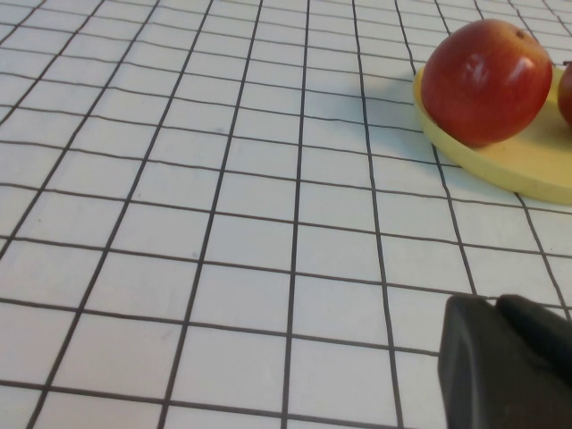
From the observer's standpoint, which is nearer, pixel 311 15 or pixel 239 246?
pixel 239 246

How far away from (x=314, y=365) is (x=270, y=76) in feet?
0.899

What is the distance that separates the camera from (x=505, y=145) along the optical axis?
403 mm

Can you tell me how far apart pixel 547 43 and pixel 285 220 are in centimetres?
42.2

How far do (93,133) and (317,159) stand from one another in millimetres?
148

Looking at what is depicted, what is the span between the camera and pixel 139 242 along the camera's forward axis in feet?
0.941

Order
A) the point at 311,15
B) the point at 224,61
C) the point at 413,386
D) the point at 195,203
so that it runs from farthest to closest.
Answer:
the point at 311,15 → the point at 224,61 → the point at 195,203 → the point at 413,386

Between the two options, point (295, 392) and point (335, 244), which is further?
point (335, 244)

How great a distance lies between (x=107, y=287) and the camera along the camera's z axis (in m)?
0.262

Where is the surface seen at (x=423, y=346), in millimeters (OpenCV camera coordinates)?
(67, 57, 259)

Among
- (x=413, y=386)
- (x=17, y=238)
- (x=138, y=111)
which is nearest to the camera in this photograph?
(x=413, y=386)

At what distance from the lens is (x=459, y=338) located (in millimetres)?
94

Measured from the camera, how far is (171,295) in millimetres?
263

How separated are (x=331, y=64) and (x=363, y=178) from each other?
16.1 cm

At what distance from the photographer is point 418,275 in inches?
11.57

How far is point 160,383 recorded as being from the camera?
0.746ft

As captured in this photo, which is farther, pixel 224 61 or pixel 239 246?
pixel 224 61

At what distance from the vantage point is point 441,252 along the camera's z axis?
0.310 m

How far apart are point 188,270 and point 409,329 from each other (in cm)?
11.4

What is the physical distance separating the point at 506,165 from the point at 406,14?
0.273 metres

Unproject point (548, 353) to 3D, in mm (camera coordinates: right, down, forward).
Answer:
(42, 20, 87)

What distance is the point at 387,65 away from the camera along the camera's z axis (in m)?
0.484

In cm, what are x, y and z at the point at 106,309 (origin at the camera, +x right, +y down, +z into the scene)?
(-8.1, 3.8, 25.2)
